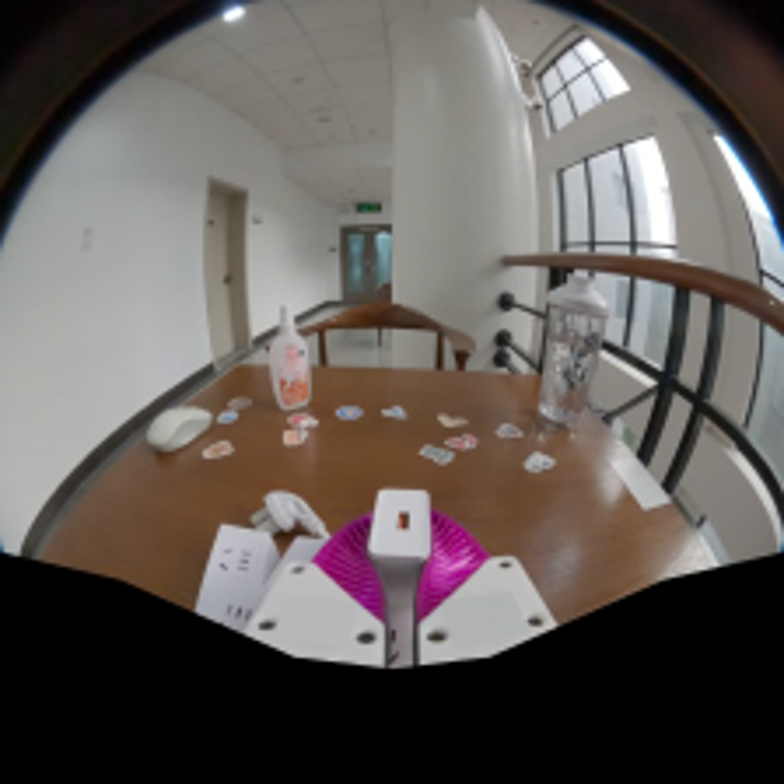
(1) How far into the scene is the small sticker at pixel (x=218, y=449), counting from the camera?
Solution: 32.5 cm
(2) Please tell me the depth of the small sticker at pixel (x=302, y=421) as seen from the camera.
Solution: 39.8 cm
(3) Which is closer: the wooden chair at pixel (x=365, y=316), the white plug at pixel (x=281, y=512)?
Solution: the white plug
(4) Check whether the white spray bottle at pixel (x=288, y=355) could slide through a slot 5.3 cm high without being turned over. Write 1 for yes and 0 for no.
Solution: 0
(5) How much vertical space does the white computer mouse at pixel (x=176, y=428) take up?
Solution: 3.7 cm
